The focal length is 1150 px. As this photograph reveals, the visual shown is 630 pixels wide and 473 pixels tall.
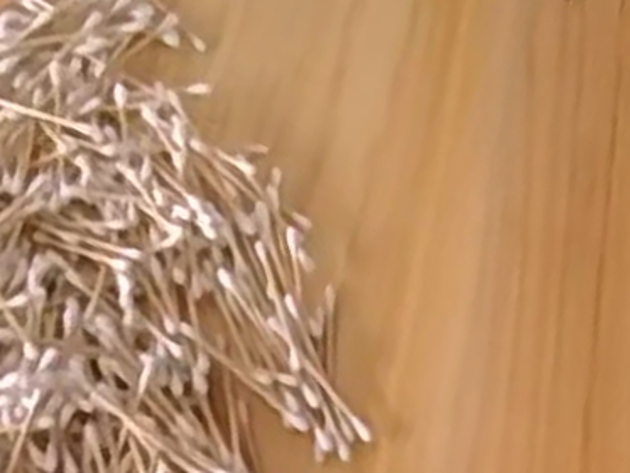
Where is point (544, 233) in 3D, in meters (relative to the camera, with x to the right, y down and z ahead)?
(0.103, -0.001, 0.510)

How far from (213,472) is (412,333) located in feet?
0.333

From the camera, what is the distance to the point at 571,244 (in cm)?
50.5

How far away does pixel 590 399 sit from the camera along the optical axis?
0.469m

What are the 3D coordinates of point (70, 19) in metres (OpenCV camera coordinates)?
(-0.118, -0.108, 0.627)

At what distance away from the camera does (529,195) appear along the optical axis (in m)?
0.521

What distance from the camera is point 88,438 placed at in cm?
49.1

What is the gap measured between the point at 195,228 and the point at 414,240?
0.098 metres

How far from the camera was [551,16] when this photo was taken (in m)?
0.570

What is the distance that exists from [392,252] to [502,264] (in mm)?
51

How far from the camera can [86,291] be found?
0.545 m

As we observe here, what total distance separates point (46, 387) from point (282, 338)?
0.094 meters

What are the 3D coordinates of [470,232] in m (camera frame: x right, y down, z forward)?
(0.071, -0.002, 0.521)

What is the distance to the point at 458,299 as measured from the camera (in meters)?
0.506

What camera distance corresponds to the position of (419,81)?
1.873 ft

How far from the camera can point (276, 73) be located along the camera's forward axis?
0.590 metres
